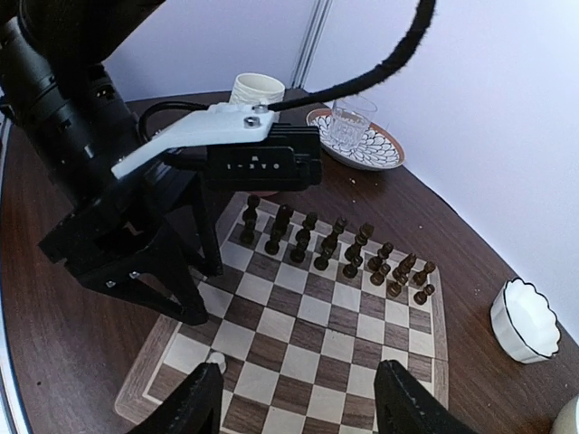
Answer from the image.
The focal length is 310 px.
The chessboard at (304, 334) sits 0.18 metres from the gripper's fingertips.
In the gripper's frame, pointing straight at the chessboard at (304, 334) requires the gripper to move down.
